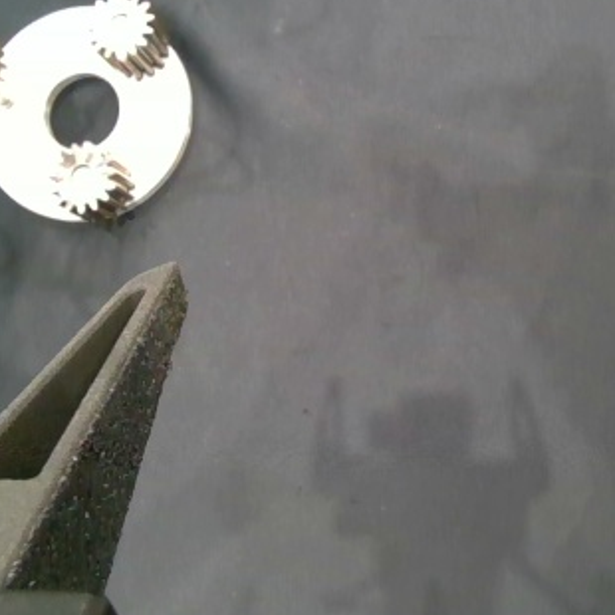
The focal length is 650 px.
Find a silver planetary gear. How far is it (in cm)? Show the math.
Position in the image: (94, 179)
Endpoints: (70, 211), (110, 159)
Size in the image = √((110 - 70)² + (211 - 159)²) = 66 px
Actual size ≈ 3.9 cm
Depth = focal length × actual size / size in the image = 650 × 3.9 / 66 = 38.4 cm
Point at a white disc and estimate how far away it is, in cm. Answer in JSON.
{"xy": [50, 54], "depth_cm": 40.1}
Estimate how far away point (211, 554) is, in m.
0.376
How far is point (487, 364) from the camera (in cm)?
37.3
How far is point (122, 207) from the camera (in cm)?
39.0
